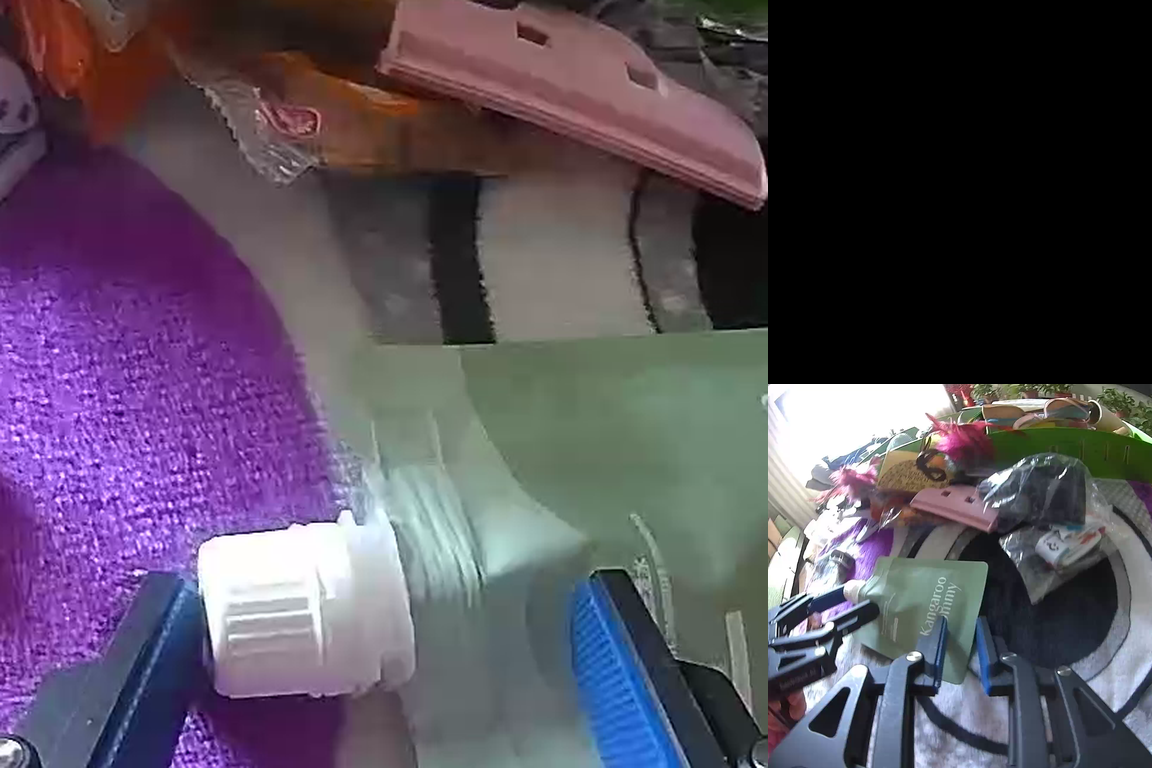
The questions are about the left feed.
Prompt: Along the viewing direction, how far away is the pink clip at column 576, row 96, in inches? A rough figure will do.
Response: about 7 in

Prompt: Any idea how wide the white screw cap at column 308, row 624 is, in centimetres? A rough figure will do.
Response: about 3 cm

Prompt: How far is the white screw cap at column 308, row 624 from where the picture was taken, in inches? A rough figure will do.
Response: about 4 in

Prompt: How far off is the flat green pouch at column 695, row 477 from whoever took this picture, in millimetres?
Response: about 141 mm

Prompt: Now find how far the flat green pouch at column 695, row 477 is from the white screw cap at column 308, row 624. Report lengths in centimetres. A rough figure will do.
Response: about 7 cm

